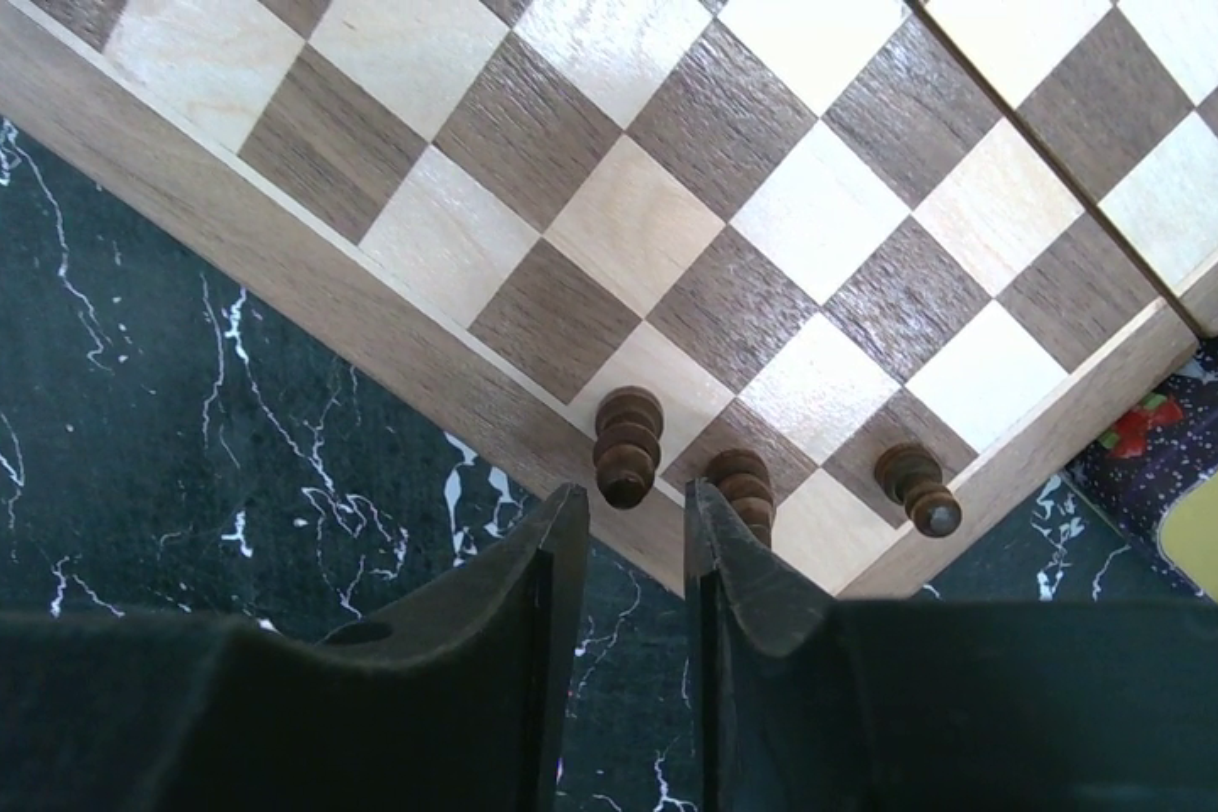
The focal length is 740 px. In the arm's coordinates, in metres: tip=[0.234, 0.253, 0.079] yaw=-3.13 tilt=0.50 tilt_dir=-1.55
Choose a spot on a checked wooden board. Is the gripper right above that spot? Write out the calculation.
Checked wooden board: pixel (711, 202)
Going straight down, the gripper lands at: (633, 471)
Offset right in the picture: about 0.019 m
Offset up in the picture: about 0.055 m
Picture right, in the arm's axes = (cos(yaw), sin(yaw)) = (cos(-3.13), sin(-3.13)) = (-1.000, -0.012)
Picture up, in the arm's axes = (-sin(yaw), cos(yaw)) = (0.012, -1.000)
Move = offset right * picture right + offset up * picture up = 0.019 * (-1.000, -0.012) + 0.055 * (0.012, -1.000) = (-0.018, -0.055) m
Target = tip + move = (0.234, 0.253) + (-0.018, -0.055) = (0.216, 0.198) m
Distance to move = sqrt((-0.018)^2 + (-0.055)^2) = 0.058 m
Lined up (within 0.02 m)? 0.058 >= 0.02, so no
